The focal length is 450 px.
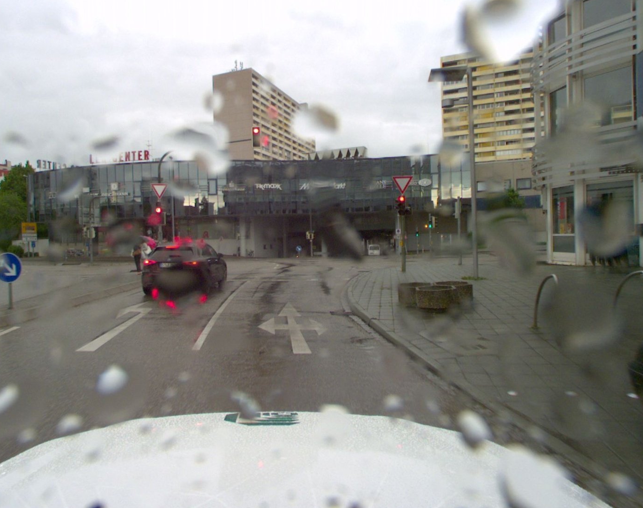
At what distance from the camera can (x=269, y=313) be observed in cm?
905

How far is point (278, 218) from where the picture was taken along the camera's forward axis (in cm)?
7118

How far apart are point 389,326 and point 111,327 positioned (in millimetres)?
4706

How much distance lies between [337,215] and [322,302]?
197 feet

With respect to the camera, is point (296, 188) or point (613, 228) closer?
point (613, 228)

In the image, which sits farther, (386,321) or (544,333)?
(386,321)

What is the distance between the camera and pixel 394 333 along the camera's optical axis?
7.39 meters

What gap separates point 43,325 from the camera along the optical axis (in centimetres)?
834

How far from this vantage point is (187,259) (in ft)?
38.3

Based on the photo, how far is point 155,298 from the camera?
11.2 meters

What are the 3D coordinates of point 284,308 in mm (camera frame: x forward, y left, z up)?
(9842, 859, -1171)

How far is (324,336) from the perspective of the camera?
7.32 meters

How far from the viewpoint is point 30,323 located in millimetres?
7705

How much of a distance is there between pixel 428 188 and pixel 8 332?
57.2m

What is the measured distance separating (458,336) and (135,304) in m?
6.91

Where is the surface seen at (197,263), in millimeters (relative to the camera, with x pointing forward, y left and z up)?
(11592, 3332, -253)

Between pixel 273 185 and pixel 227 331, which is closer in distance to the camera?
pixel 227 331

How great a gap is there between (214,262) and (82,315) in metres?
3.78

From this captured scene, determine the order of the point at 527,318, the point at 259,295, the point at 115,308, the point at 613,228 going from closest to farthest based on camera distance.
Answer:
the point at 613,228 < the point at 527,318 < the point at 115,308 < the point at 259,295

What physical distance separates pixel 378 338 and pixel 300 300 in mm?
3862

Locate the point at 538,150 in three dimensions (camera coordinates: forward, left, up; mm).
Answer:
(20713, -9042, 4395)

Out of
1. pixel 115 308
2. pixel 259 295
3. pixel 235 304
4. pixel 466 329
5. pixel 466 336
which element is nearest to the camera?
pixel 466 336

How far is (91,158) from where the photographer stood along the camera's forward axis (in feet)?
183
